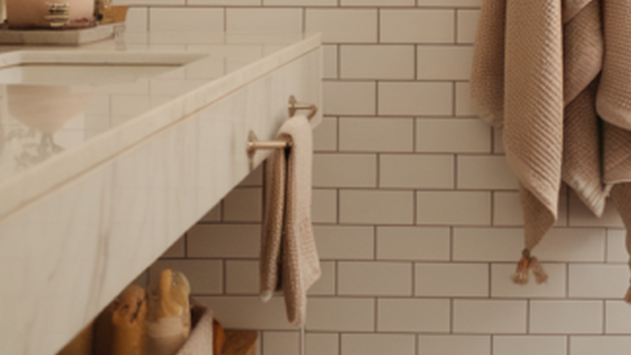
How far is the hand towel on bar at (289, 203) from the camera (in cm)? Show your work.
Edge pixels: (296, 107), (296, 325)
True size ≈ 37.1 cm
Size in the image = 325 − 107 = 218 px
Focal length ≈ 1140 px
Distance from the camera = focal length × true size ÷ size in the image = 1140 × 37.1 ÷ 218 = 194.0 cm
